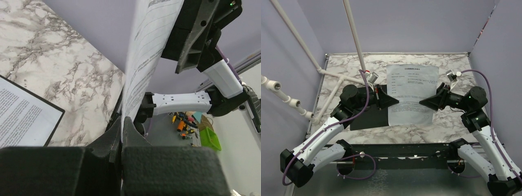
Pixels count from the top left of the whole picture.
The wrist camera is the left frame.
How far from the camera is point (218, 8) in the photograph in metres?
0.280

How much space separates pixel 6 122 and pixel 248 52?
85.7 cm

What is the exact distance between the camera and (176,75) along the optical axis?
79.7 centimetres

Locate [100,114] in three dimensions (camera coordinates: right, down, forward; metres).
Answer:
(-0.110, 0.050, 0.553)

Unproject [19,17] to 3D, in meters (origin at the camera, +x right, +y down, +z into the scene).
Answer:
(-0.376, -0.276, 0.528)

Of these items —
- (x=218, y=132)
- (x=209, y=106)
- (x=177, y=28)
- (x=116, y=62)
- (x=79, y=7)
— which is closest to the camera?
(x=177, y=28)

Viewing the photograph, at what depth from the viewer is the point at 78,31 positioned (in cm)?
73.0

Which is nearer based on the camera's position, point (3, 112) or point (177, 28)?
point (177, 28)

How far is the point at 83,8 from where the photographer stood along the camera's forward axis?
2.184 feet

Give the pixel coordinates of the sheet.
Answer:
(151, 53)

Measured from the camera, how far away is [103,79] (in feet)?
2.175

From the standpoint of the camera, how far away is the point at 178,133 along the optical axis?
0.845 metres

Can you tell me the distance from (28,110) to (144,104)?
320mm

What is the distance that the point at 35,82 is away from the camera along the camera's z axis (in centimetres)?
44.9

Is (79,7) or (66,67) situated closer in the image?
(66,67)

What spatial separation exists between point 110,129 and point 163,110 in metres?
0.435

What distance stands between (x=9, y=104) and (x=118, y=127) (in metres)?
0.383

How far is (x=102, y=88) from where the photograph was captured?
62.7cm
